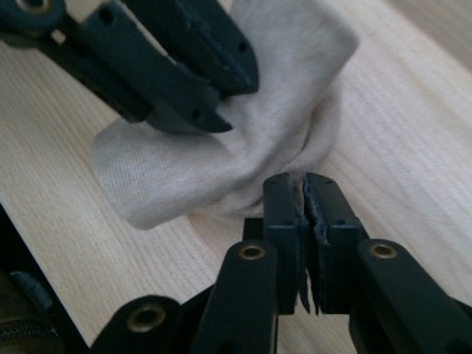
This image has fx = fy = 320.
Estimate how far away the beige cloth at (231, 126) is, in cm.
8.4
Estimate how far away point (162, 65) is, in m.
0.071
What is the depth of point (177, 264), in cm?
11.7
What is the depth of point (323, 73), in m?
0.084
